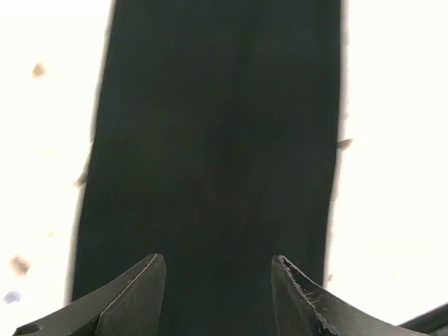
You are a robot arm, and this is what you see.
**Please estimate the fingertips' distance from the black cloth at [211, 168].
a) 3 inches
b) 12 inches
c) 2 inches
d) 6 inches**
d)

